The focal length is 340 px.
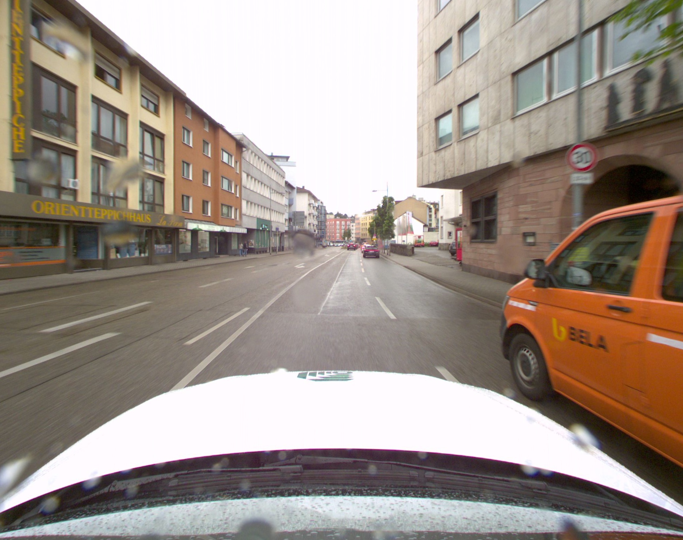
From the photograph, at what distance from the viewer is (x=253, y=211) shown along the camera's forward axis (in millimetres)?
44306

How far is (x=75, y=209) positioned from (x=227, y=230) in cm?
1832

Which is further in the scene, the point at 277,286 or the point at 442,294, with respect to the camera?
the point at 277,286

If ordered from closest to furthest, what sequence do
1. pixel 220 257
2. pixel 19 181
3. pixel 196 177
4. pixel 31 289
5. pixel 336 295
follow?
pixel 336 295 → pixel 31 289 → pixel 19 181 → pixel 196 177 → pixel 220 257

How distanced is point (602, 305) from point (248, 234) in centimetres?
4595

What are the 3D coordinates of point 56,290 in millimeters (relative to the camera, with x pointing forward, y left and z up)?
(11847, 10481, -758)

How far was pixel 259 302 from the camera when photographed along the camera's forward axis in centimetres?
893

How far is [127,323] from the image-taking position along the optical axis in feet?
21.5

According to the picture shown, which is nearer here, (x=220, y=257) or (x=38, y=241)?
(x=38, y=241)

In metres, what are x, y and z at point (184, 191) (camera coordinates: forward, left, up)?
(26.28, 12.83, 6.29)

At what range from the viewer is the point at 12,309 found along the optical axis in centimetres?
800

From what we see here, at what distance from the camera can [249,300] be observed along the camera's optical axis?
9127mm

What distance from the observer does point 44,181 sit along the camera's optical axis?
14570 mm

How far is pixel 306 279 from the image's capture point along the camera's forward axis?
1463 cm

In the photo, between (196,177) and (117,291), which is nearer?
(117,291)

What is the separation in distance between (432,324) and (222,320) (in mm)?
4259

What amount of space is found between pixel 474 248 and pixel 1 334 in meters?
17.3

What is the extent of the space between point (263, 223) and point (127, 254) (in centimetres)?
2897

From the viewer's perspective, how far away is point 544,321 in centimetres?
334

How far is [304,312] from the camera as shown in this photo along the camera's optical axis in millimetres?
8030

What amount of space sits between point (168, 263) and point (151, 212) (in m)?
4.00

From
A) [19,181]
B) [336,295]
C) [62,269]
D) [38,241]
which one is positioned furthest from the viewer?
[38,241]

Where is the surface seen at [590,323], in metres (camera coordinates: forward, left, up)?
(2.80, -1.92, -0.40)
